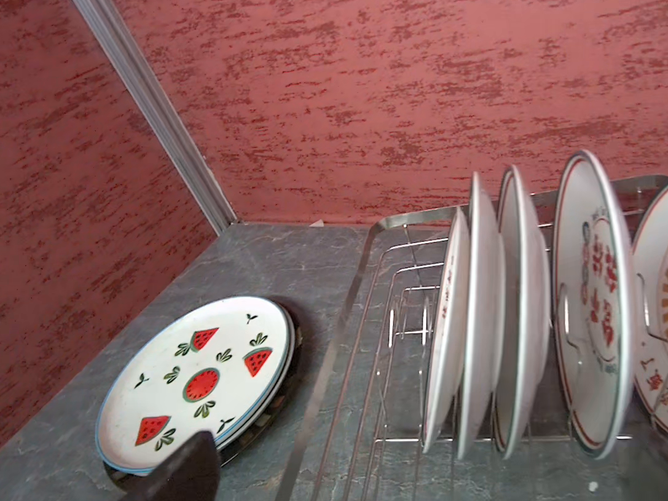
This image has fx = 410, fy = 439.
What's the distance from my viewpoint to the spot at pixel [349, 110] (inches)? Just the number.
22.6
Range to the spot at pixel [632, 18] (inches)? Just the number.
13.0
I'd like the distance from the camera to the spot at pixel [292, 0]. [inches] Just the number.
20.3
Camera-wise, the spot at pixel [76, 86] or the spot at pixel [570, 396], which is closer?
spot at pixel [570, 396]
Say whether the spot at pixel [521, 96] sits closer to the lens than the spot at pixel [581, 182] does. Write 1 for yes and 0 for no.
0
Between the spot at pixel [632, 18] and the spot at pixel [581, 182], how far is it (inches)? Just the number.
7.1
